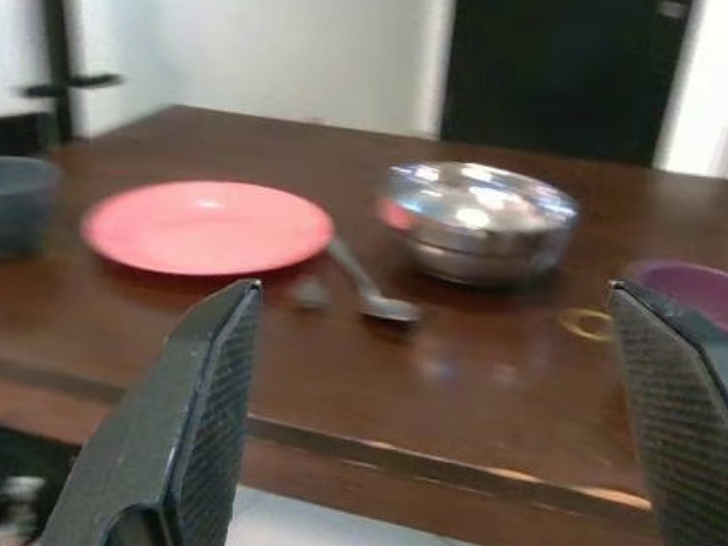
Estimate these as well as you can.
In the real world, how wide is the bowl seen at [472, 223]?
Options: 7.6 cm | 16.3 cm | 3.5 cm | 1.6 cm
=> 16.3 cm
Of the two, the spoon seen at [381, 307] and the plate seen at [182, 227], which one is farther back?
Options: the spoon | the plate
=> the plate
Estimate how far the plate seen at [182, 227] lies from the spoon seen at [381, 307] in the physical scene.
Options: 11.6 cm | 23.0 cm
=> 23.0 cm
